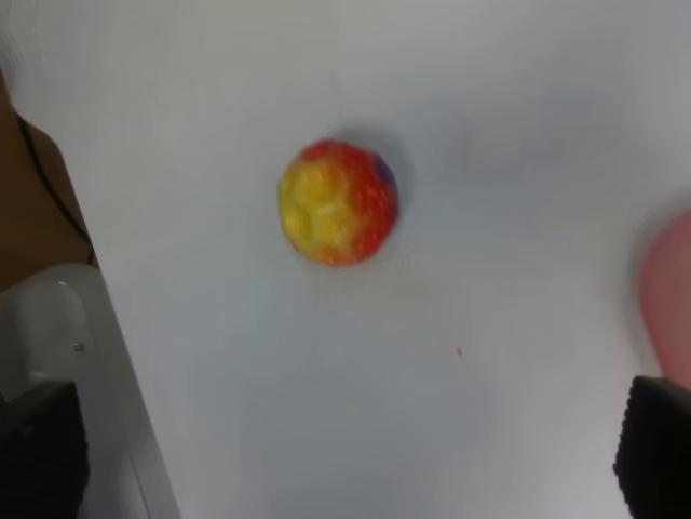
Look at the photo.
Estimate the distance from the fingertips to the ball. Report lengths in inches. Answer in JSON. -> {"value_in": 8.6}
